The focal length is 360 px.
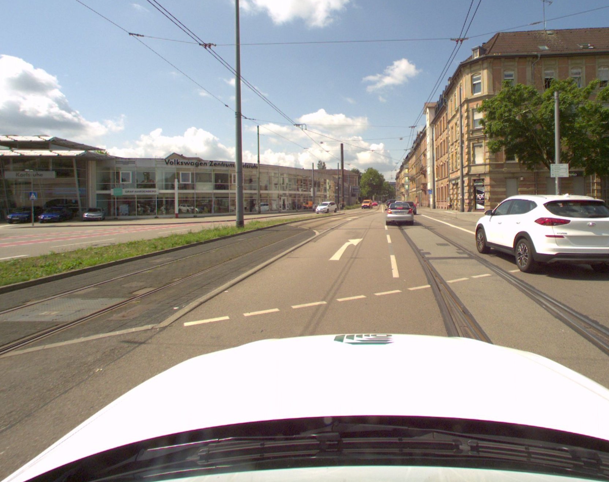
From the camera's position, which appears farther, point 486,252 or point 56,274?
point 486,252

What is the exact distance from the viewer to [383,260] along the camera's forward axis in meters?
9.23

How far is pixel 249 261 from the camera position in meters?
9.96

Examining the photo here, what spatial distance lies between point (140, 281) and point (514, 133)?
25.5 m

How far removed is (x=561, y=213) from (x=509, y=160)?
29474mm

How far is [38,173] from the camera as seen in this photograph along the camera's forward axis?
4403cm

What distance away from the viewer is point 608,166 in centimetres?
2566

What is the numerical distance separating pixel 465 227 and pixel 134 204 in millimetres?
46487

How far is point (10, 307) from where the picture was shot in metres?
6.56

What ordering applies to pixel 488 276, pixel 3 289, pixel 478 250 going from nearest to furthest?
pixel 488 276 < pixel 3 289 < pixel 478 250

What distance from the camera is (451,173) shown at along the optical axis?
43082 millimetres

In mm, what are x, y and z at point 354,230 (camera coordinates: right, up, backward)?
(2810, 586, -19150)

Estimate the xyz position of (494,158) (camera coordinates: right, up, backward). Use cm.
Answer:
(1878, 794, -3206)

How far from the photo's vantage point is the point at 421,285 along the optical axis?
6537 millimetres

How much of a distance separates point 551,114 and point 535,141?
13.1ft

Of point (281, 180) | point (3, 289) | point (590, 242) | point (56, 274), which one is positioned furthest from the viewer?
point (281, 180)

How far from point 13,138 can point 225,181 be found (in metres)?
26.4

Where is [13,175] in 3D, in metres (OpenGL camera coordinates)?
(-30.29, 7.17, -42.46)

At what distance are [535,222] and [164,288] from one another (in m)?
7.31

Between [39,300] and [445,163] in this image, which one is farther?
[445,163]

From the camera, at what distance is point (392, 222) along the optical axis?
67.4 feet

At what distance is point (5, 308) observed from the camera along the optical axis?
6496 millimetres

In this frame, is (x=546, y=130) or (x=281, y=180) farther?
(x=281, y=180)
